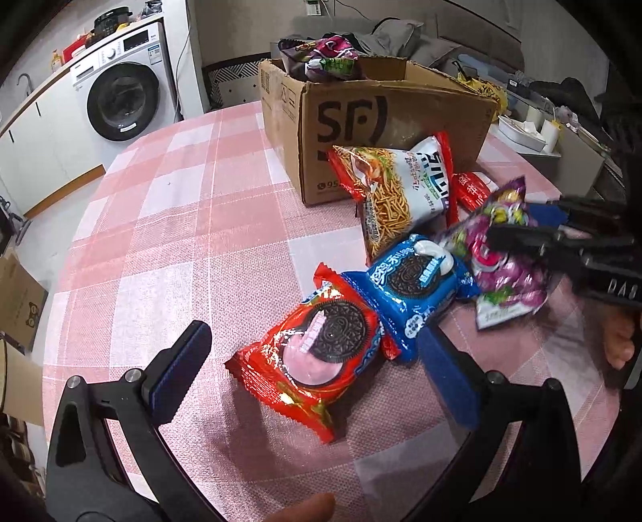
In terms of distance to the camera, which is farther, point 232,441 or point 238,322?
point 238,322

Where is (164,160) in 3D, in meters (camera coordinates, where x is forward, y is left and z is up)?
(0.361, 0.268, 0.159)

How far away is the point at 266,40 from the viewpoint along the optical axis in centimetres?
174.4

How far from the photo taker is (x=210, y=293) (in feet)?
0.65

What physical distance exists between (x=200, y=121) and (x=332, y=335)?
0.56 m

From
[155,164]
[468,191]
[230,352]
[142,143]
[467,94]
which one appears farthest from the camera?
[142,143]

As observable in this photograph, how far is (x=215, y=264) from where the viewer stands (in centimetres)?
21.6

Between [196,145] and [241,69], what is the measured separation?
223.2 centimetres

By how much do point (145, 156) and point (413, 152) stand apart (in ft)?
1.56

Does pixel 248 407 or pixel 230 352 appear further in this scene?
pixel 230 352

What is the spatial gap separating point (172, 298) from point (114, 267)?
0.10 metres

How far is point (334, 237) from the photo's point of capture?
9.30 inches

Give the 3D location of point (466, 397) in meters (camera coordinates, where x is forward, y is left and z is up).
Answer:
(0.059, -0.050, -0.048)

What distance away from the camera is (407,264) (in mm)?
165

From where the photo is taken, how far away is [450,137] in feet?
0.78

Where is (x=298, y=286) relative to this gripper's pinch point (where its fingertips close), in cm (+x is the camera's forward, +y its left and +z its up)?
(7.2, 1.3, 0.5)

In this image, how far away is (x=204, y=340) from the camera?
105 mm

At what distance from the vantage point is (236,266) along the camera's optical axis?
21.6 centimetres

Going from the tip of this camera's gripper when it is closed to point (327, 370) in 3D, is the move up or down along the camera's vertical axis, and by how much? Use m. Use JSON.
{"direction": "down", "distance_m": 0.028}

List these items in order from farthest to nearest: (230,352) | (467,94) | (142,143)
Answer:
(142,143), (467,94), (230,352)

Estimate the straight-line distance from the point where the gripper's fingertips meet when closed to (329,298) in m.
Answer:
0.02

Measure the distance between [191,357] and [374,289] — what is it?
0.383 ft

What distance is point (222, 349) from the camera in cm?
16.5

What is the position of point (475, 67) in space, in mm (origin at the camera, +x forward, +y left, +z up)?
(1827, -1885, 2142)

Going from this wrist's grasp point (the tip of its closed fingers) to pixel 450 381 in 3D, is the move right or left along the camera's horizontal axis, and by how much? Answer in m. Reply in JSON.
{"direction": "right", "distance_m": 0.050}

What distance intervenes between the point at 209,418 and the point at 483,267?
8.85 inches

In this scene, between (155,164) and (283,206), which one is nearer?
(283,206)
